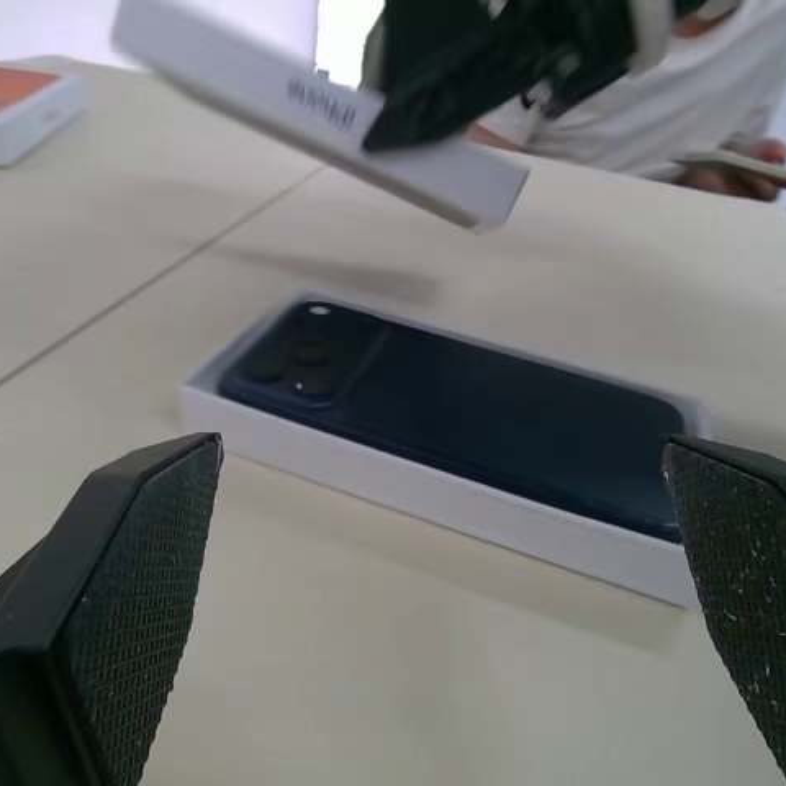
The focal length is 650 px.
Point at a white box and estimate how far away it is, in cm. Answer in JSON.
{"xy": [228, 72], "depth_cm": 24.0}
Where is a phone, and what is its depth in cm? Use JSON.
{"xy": [392, 397], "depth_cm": 22.0}
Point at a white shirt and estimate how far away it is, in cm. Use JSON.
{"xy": [716, 89], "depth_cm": 93.7}
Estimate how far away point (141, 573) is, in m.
0.070
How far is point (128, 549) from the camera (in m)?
0.067
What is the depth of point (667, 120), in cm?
94.2
